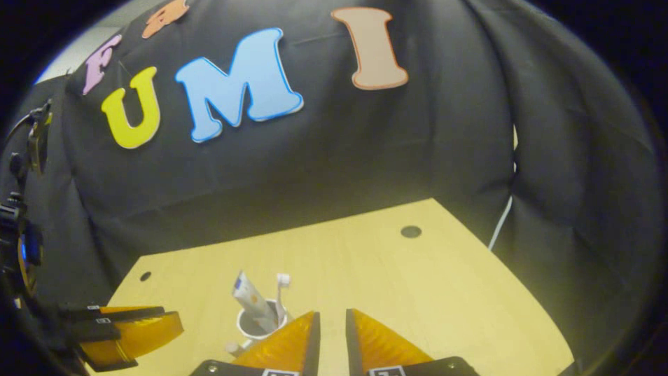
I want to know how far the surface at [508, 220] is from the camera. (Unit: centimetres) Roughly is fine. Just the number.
61
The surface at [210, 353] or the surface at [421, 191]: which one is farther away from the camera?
surface at [421, 191]
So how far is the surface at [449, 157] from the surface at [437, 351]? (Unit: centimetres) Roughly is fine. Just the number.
54
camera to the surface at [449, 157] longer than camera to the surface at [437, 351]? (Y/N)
Y
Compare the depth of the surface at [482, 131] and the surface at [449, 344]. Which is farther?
surface at [482, 131]
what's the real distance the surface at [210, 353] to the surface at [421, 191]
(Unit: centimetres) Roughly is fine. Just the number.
69
